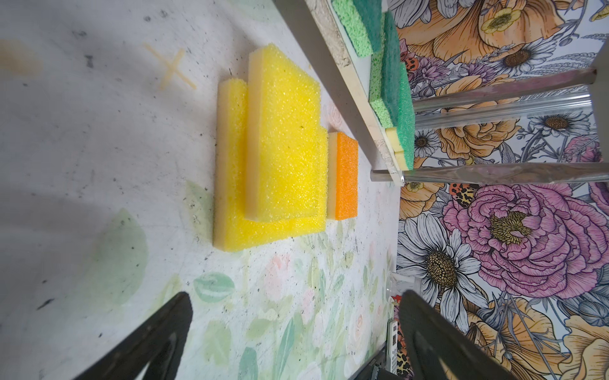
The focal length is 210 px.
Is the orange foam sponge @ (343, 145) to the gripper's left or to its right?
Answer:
right
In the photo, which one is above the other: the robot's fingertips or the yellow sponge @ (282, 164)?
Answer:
the yellow sponge @ (282, 164)
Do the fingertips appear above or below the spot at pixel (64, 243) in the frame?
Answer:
below
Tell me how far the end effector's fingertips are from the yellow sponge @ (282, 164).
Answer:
3 inches
